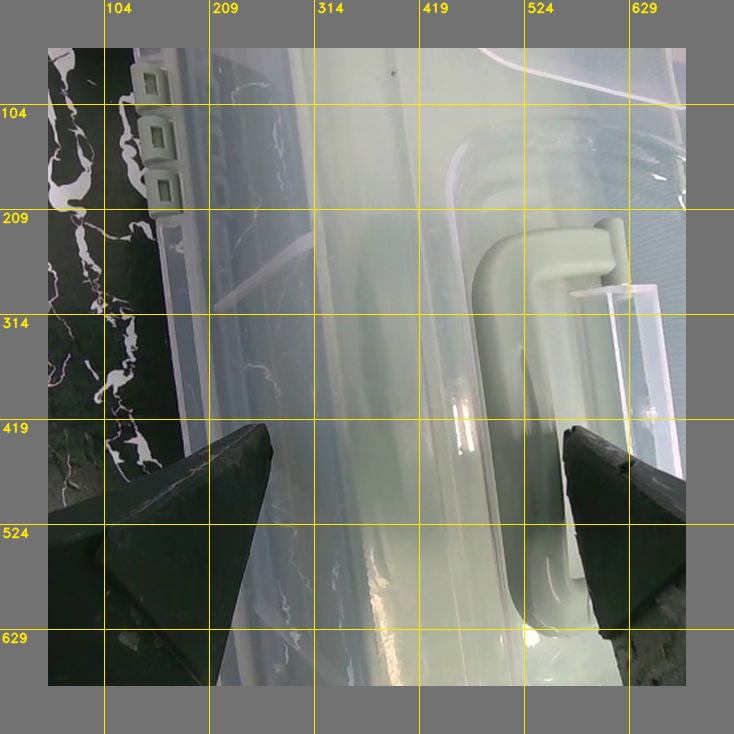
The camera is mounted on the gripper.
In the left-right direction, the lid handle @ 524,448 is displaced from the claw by 3.2 cm to the right.
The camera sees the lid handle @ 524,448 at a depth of 14.8 cm.
